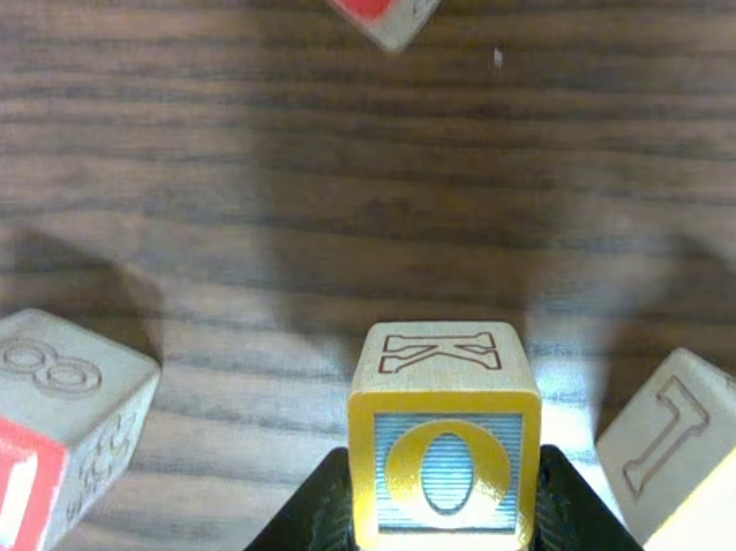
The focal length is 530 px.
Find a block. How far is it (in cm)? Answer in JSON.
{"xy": [446, 399], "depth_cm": 7.8}
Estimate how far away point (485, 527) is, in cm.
8.1
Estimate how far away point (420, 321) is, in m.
0.107
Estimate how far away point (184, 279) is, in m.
0.106
